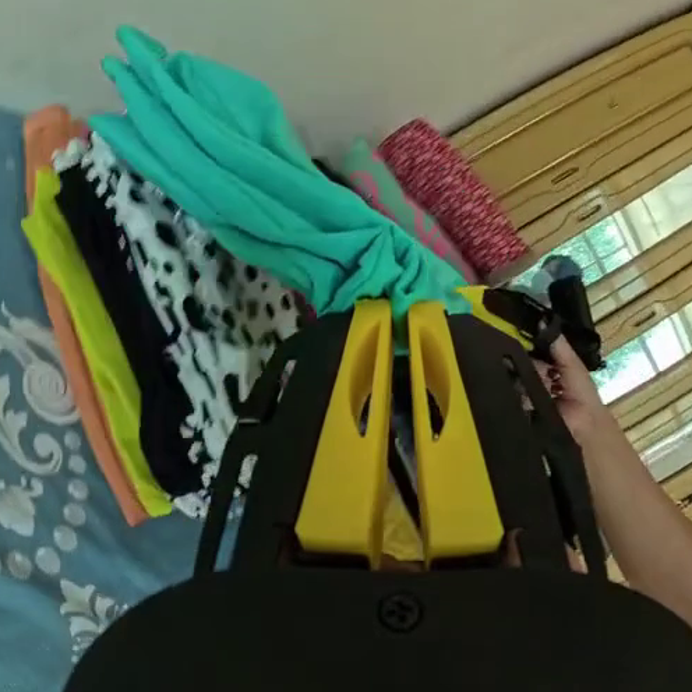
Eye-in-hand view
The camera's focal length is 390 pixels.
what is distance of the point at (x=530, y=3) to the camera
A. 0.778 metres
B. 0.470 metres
A

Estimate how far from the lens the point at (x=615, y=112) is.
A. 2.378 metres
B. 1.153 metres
B

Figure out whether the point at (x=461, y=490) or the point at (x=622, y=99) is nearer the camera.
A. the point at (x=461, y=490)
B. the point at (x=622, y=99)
A

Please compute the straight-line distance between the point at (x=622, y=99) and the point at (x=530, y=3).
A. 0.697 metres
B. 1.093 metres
A

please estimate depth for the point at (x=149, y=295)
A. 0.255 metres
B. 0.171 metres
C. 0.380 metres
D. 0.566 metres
C

